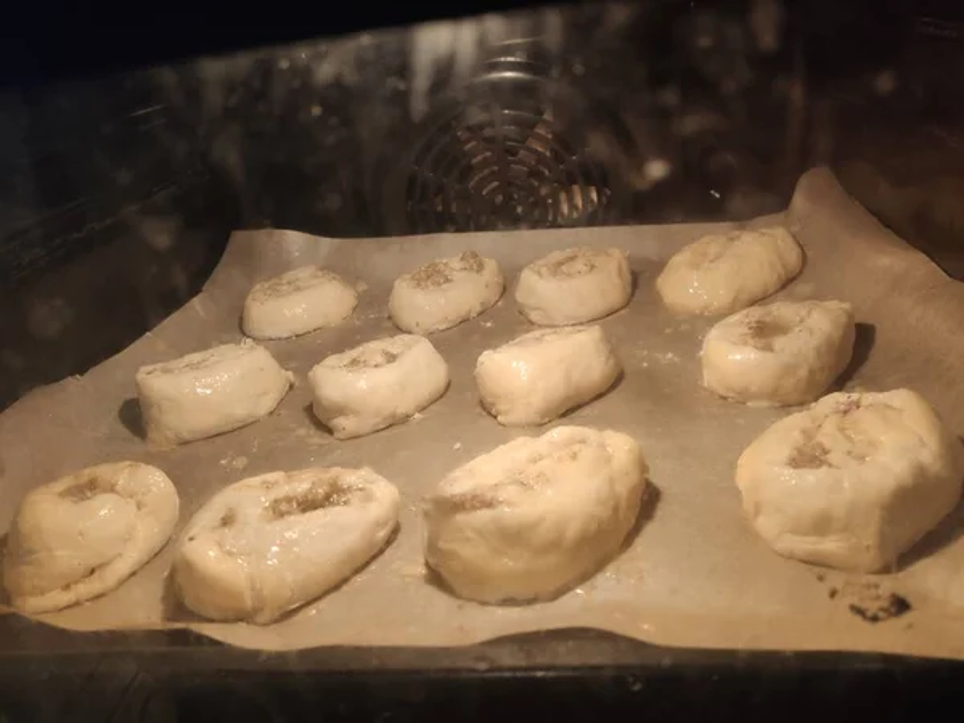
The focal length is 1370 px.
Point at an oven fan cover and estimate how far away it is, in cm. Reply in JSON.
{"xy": [506, 161], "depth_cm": 86.9}
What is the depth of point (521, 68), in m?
0.818
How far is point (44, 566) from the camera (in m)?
0.705
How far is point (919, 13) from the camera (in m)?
0.693
